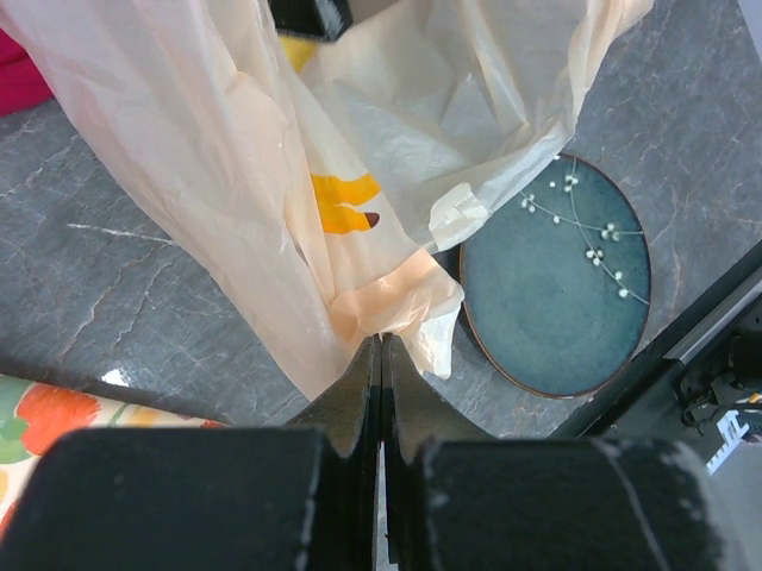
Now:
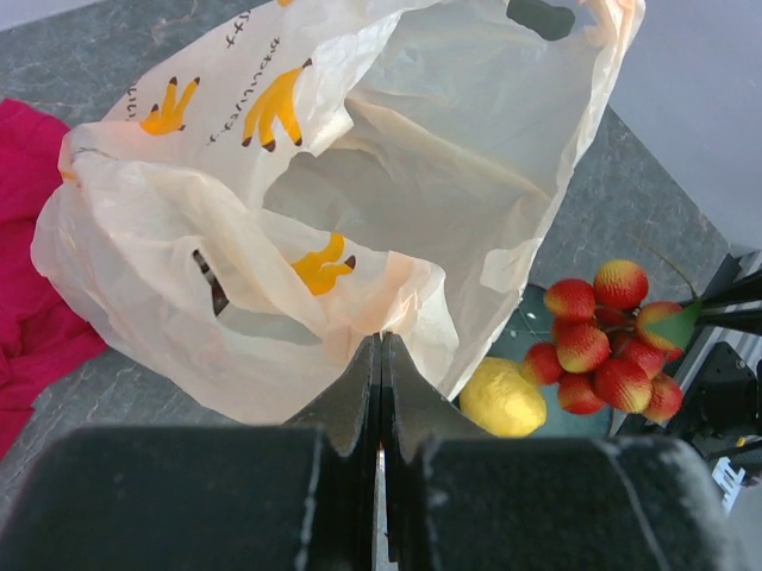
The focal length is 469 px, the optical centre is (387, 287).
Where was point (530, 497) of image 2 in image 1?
on the gripper
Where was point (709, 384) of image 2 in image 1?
[745, 331]
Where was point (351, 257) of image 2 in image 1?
moved
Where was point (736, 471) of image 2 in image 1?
[740, 425]
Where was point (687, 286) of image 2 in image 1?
[751, 223]
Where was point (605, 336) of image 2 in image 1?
moved
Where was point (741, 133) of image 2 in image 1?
out of view
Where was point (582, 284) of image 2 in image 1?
moved
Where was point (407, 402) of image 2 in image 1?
on the gripper
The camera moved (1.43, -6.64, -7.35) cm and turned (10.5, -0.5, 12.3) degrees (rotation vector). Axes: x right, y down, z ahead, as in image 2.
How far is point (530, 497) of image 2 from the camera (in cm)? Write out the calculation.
Same point in image 1: it moves with the camera, so can't triangulate
Depth ≈ 3.1 cm
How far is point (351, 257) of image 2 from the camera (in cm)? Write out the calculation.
Same point in image 1: it moved, so can't triangulate
Depth ≈ 17.8 cm
